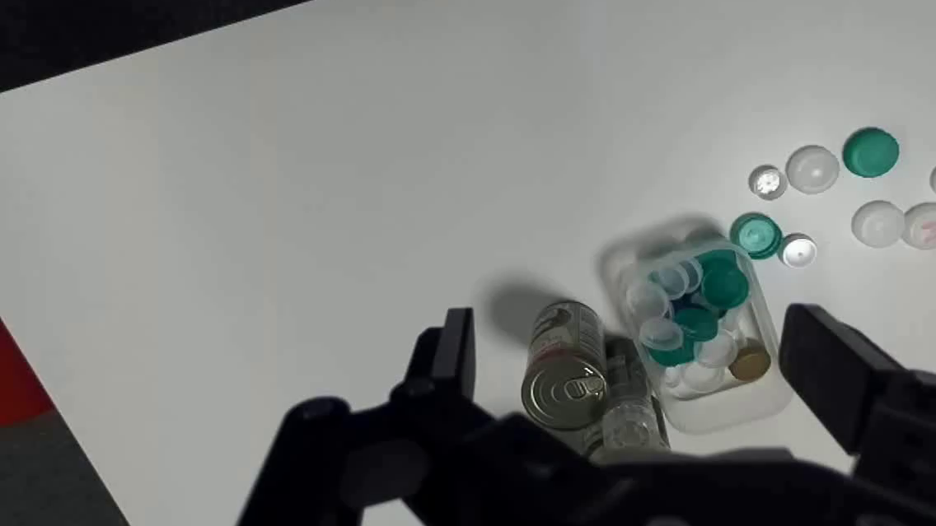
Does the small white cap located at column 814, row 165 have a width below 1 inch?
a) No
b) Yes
a
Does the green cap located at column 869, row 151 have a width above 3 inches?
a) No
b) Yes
a
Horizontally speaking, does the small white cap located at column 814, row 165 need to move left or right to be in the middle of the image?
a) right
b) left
b
